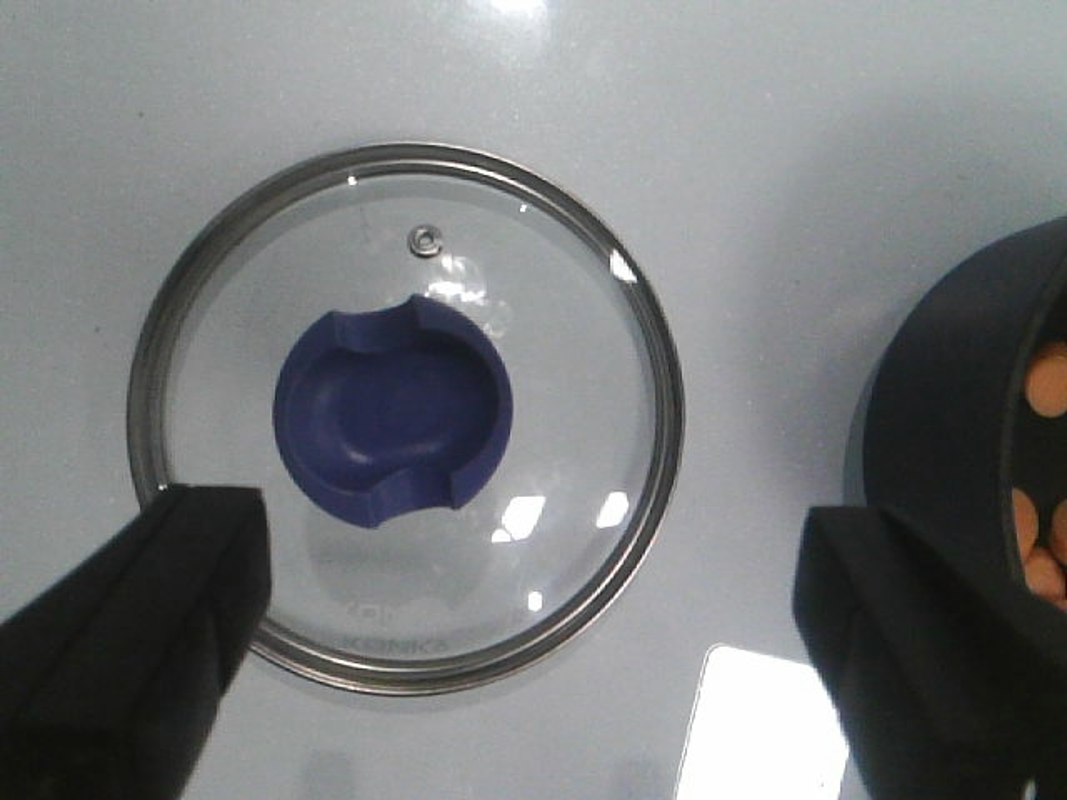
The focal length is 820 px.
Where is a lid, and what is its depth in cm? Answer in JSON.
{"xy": [405, 342], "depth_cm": 21.9}
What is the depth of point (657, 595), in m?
0.267
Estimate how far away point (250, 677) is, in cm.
25.7
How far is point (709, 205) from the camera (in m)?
0.277
